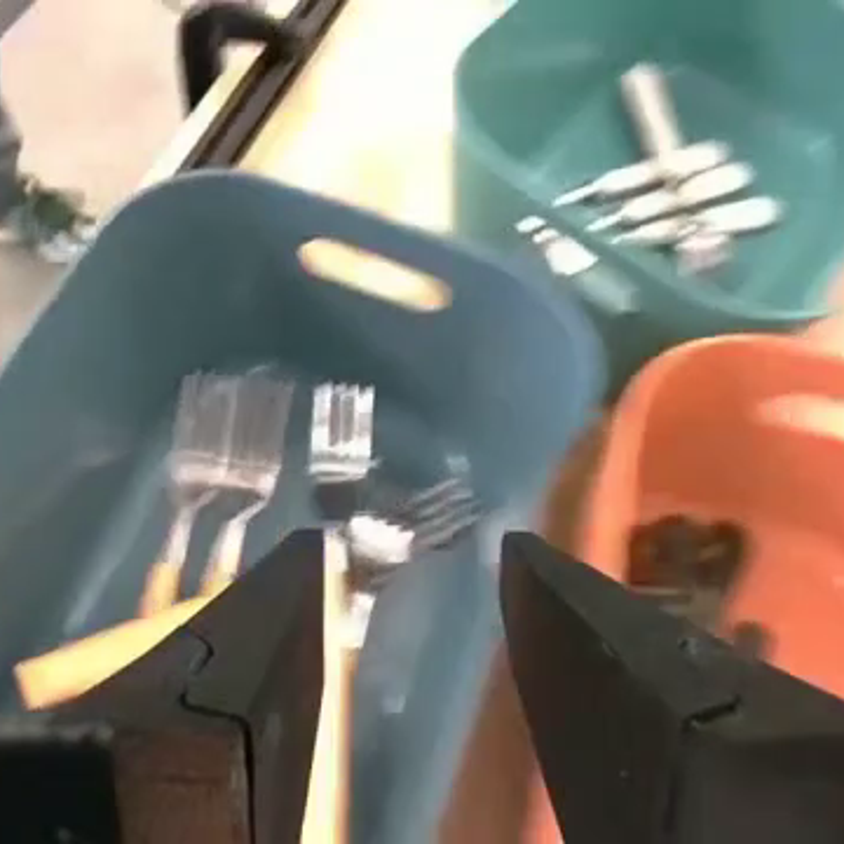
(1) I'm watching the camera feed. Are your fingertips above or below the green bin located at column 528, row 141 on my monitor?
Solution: below
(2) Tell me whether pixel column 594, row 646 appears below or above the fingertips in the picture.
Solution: below
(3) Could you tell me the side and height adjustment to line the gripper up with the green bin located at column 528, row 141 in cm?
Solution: 9.2 centimeters right / 6.2 centimeters up
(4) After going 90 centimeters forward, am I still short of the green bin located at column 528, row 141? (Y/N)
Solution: N
